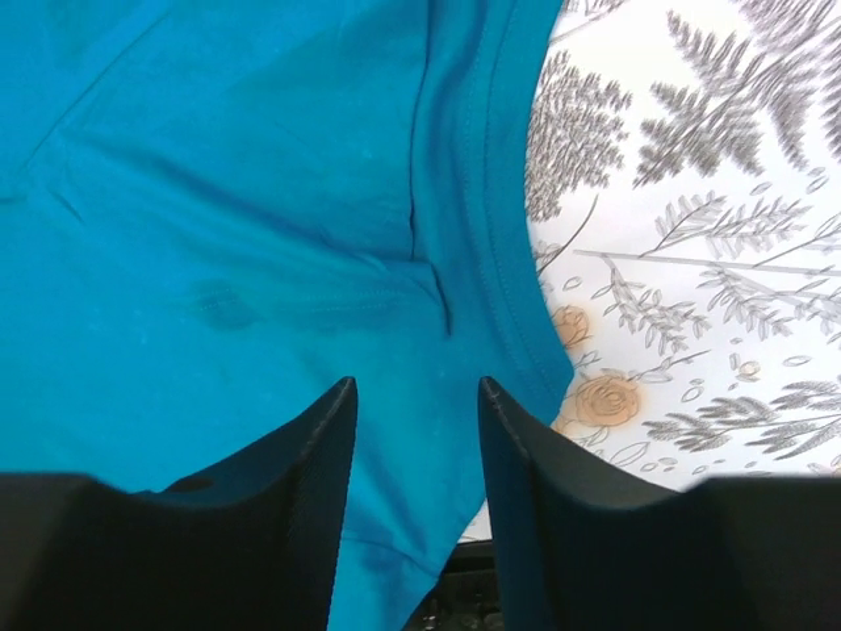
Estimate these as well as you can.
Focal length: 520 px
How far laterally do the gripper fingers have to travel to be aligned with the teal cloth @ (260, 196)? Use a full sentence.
Taken left-right from the claw, the teal cloth is located 0.067 meters to the left.

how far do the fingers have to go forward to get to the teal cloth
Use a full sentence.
Projected onto the approach axis, the distance from the fingertips to the teal cloth comes to 0.098 meters.

